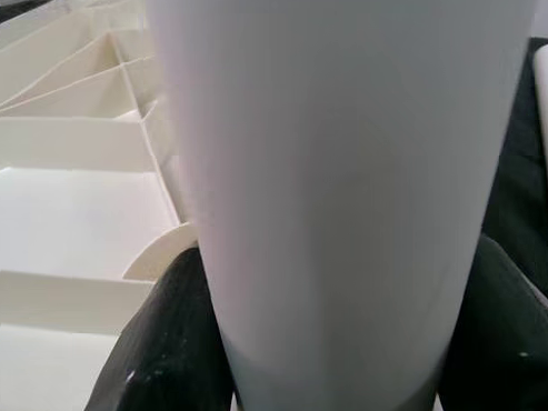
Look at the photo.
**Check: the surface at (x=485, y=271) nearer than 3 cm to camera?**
No.

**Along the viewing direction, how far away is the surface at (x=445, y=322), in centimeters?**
5.9 cm.

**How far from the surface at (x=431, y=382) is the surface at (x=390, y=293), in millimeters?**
21 mm.

